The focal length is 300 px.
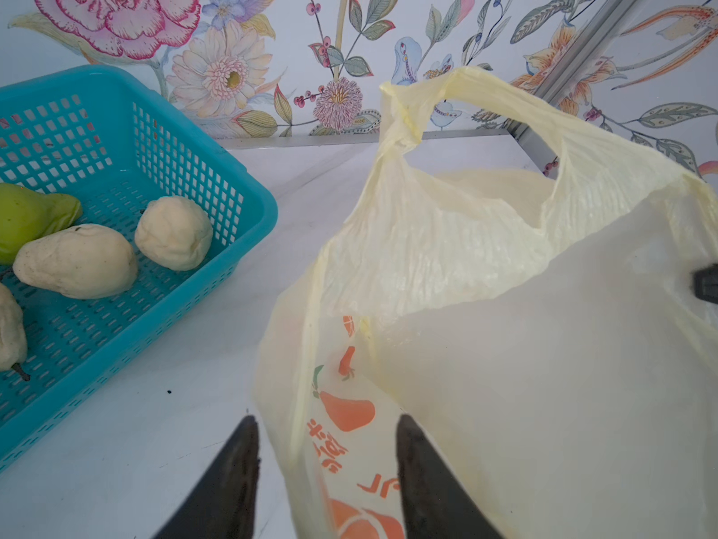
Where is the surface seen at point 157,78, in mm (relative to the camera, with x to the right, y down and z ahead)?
(-258, -229, 357)

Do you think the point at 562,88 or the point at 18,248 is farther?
the point at 562,88

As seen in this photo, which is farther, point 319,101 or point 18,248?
point 319,101

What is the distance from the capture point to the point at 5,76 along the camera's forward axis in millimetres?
290

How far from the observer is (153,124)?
296mm

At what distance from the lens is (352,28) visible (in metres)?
0.424

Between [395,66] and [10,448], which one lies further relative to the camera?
[395,66]

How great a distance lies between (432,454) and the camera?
7.9 centimetres

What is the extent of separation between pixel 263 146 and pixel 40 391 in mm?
377

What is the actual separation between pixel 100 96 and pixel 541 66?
75.7 centimetres

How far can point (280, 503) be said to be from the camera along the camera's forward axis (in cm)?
25.6

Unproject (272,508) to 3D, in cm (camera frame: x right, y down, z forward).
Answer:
(-7.4, 18.9, 25.3)

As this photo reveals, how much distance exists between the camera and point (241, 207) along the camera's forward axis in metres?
0.288

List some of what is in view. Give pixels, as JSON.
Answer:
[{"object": "teal mesh basket", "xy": [182, 158]}]

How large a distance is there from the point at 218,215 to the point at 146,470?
8.82 inches

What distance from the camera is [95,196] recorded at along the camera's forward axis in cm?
32.2

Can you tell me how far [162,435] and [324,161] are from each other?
1.275 ft

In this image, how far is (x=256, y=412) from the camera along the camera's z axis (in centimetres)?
28.2
